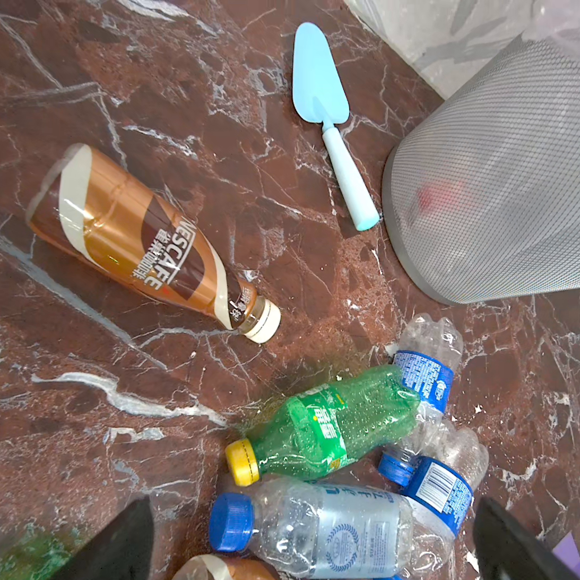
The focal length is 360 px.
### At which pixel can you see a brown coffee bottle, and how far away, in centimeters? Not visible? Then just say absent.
(136, 243), 20.8 centimetres

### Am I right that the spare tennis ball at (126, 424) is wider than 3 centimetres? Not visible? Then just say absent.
absent

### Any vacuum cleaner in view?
no

